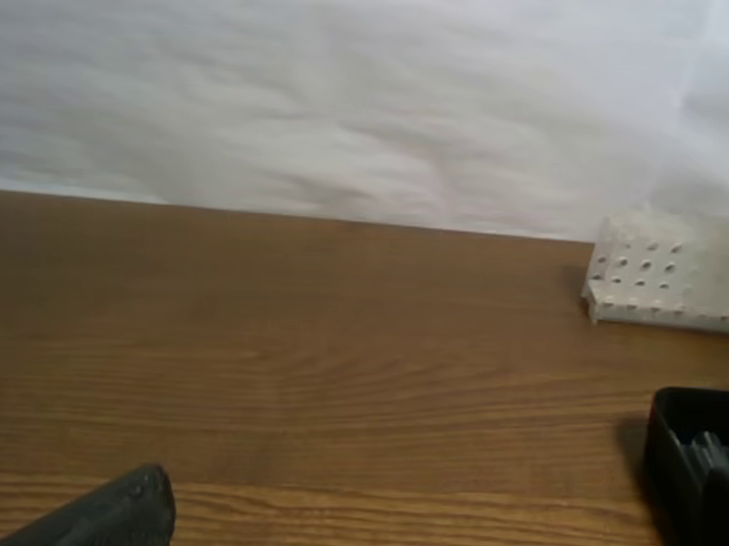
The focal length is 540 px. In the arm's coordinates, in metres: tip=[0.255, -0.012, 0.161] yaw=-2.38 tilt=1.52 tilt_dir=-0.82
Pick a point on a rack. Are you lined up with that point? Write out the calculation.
Rack: at (693, 278)
Spot straight below the gripper: below the image
Gap right in the image ≈ 0.231 m
Gap up in the image ≈ 0.357 m
Image right, in the arm's axes = (cos(yaw), sin(yaw)) = (cos(-2.38), sin(-2.38)) = (-0.724, -0.690)
Image up, in the arm's axes = (-sin(yaw), cos(yaw)) = (0.690, -0.724)
Move = gap right × image right + gap up × image up = 0.231 × (-0.724, -0.690) + 0.357 × (0.690, -0.724) = (0.079, -0.418) m
Goal = tip + move = (0.255, -0.012) + (0.079, -0.418) = (0.334, -0.430) m
Length of the move = √(0.079² + (-0.418)²) = 0.425 m
Lined up (within 0.02 m)? 0.425 ≥ 0.02, so no
